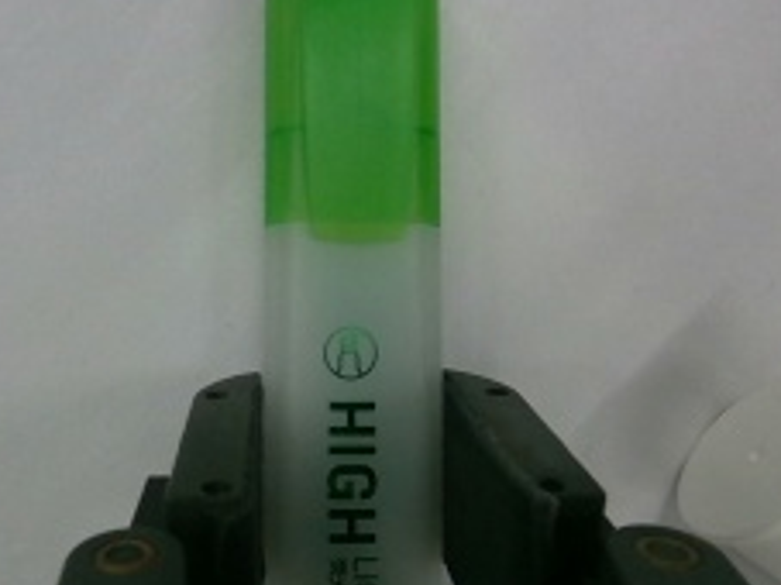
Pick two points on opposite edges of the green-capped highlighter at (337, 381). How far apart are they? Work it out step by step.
Physical size ≈ 2.0 cm
Endpoints: (266, 381), (438, 381)
Size in pixels = 438 − 266 = 172 px
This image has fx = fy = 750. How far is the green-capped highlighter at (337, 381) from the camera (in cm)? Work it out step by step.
Distance = focal length × physical size ÷ size in pixels = 750 × 2.0 ÷ 172 = 8.7 cm
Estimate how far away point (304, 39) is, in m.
0.083
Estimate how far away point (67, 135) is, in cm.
11.0
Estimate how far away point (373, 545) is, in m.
0.083
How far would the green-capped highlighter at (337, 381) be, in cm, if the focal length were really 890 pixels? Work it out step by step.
Distance = focal length × physical size ÷ size in pixels = 890 × 2.0 ÷ 172 = 10.3 cm
